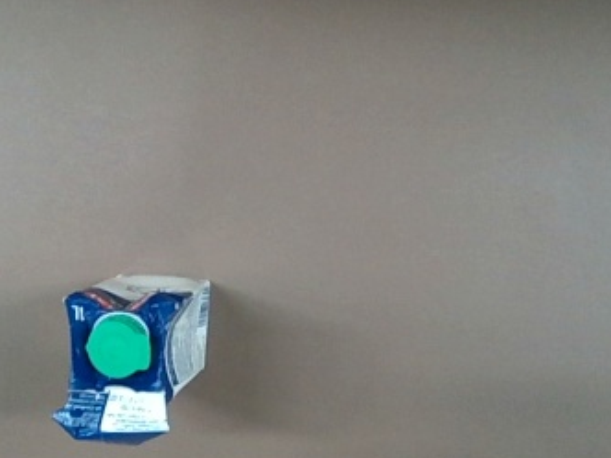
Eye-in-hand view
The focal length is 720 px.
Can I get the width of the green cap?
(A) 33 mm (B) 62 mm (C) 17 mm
A
